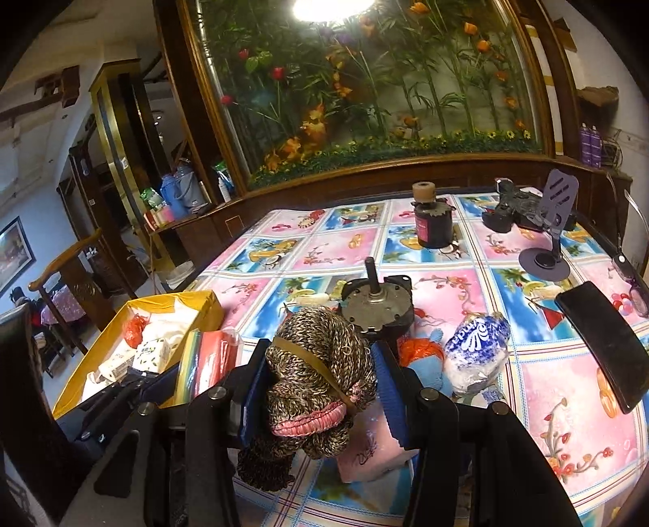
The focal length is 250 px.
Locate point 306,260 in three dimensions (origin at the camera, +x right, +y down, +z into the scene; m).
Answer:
(-0.023, -0.034, 0.421)

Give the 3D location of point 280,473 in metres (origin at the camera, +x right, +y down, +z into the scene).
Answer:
(-0.017, 0.081, 0.080)

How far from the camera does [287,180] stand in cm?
134.5

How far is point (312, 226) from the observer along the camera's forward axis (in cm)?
55.8

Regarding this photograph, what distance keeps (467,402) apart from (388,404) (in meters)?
0.098

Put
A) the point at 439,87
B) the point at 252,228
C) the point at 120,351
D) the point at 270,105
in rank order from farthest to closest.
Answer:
the point at 270,105 → the point at 439,87 → the point at 252,228 → the point at 120,351

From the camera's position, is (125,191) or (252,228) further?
(125,191)

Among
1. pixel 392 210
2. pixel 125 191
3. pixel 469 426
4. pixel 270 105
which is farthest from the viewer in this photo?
pixel 125 191

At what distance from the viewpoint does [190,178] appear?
1.437 m

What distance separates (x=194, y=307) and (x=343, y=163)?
114.4 cm

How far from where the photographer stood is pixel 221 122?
1213 mm

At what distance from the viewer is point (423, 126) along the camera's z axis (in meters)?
0.997

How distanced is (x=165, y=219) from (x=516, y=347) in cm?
213.4

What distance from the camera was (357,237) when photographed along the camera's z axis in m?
0.435

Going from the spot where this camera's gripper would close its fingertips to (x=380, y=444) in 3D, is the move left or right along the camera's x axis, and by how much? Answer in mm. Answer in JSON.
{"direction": "right", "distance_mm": 33}

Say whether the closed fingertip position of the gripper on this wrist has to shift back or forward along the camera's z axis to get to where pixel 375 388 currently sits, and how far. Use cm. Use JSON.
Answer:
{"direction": "back", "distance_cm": 2.5}

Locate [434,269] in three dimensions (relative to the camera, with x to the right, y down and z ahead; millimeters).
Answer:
(147, -14, 298)

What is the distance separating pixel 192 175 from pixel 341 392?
178.9 centimetres

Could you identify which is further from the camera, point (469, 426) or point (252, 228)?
point (252, 228)

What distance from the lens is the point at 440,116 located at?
94.0 centimetres

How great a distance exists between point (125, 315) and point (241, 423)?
45.4 centimetres

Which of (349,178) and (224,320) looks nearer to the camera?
(224,320)

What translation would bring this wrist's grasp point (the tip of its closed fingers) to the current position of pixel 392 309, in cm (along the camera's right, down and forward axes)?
(5.4, -1.4, 5.6)

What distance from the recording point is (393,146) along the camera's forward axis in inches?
43.55

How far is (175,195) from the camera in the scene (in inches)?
57.93

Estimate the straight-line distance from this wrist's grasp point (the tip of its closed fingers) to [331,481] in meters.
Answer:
0.104

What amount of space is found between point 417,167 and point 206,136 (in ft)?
4.469
